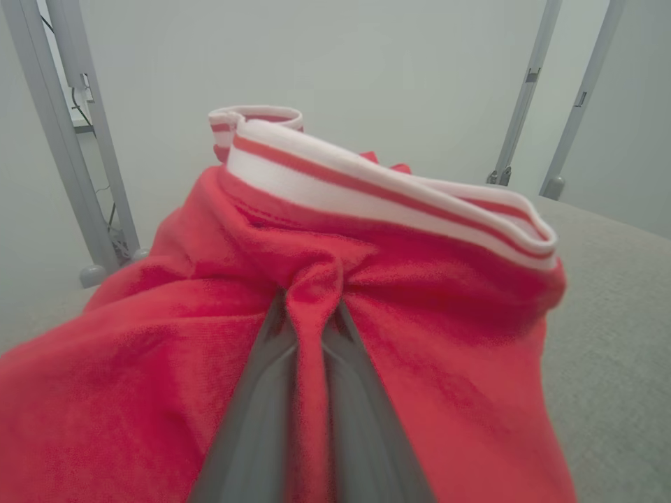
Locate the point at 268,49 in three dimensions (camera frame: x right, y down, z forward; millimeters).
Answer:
(-100, -302, 497)

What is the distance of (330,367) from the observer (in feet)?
0.238

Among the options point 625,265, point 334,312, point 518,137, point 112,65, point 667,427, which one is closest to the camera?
point 334,312

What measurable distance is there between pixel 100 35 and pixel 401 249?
0.484 metres

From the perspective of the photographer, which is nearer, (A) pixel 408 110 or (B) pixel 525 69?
(A) pixel 408 110

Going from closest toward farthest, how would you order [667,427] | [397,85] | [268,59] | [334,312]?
1. [334,312]
2. [667,427]
3. [268,59]
4. [397,85]

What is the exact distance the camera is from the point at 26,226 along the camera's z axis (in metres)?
0.415

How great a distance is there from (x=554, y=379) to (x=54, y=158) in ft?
1.817

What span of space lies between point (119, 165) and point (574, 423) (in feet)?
1.807

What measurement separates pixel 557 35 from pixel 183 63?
87.8 cm

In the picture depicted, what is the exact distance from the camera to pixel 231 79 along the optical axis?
48.9cm

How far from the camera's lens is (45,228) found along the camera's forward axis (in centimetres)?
43.1

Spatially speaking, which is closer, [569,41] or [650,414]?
[650,414]

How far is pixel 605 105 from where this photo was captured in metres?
0.791

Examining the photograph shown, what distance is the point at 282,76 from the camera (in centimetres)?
53.0

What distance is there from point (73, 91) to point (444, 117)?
69.4cm

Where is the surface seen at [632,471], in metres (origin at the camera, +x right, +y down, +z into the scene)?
(0.140, 0.103, 0.165)

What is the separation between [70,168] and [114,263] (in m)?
0.164

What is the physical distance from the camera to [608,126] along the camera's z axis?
80.1cm

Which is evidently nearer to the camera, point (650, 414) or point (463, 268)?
point (463, 268)

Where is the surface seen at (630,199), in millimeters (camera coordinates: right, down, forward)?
(672, -119, 805)

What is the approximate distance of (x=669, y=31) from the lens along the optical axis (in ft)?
2.179

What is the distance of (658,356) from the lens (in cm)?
23.1
